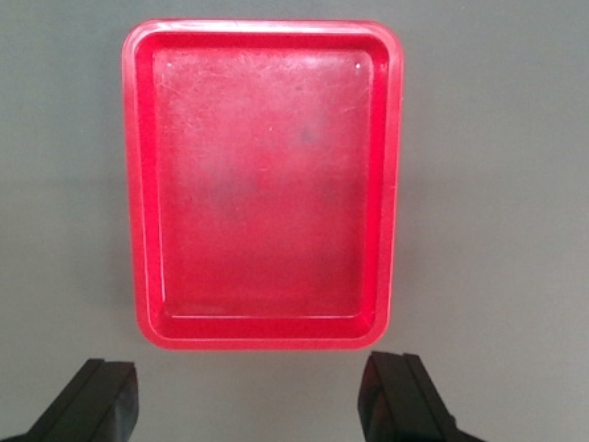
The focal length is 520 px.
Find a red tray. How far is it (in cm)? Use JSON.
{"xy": [261, 182], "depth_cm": 53.3}
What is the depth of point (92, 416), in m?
0.141
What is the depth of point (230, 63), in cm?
50.6
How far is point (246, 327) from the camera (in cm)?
55.6
